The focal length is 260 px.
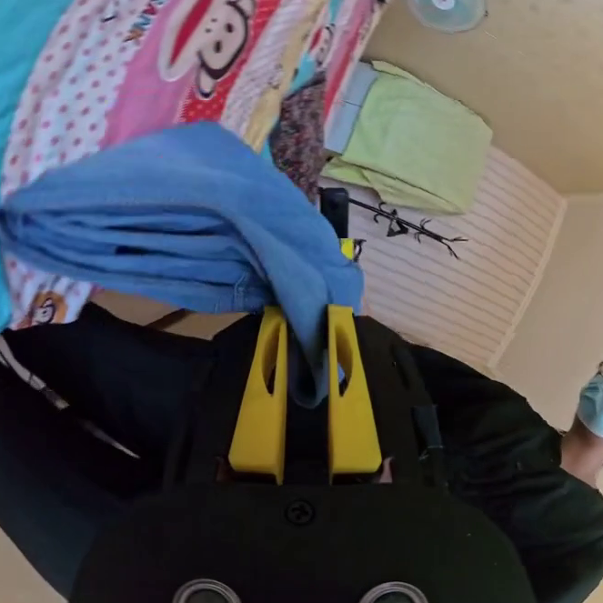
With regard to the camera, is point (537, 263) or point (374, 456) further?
point (537, 263)

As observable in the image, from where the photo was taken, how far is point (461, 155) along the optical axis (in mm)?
1298

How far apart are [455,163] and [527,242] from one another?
3.157 ft

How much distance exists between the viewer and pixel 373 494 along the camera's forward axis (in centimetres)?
4.7

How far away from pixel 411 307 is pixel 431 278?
27.5 cm

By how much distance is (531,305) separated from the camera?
5.323 feet

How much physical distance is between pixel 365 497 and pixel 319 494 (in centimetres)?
1.0

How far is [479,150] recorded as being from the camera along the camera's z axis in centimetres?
127.2

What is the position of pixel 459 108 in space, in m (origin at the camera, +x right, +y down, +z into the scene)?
(1.005, -1.273, 1.188)

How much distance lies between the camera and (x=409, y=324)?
1.919 m

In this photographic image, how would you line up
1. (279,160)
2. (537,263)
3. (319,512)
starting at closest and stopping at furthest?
(319,512) → (279,160) → (537,263)

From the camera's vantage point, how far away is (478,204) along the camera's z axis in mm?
1546

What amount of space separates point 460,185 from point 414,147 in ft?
1.298

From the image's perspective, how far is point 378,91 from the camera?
1192 mm

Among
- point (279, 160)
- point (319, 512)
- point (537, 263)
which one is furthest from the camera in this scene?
point (537, 263)

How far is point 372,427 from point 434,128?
5.926 ft

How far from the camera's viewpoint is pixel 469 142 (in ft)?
4.134

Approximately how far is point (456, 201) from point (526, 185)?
0.826 m

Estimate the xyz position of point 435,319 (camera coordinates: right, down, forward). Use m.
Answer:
(1.062, 0.139, 1.865)

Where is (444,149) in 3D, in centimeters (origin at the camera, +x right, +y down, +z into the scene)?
(87.9, -96.3, 129.0)

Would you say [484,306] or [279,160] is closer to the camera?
[279,160]

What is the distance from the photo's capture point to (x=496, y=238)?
159.1 cm

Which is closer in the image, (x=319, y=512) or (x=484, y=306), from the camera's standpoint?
(x=319, y=512)
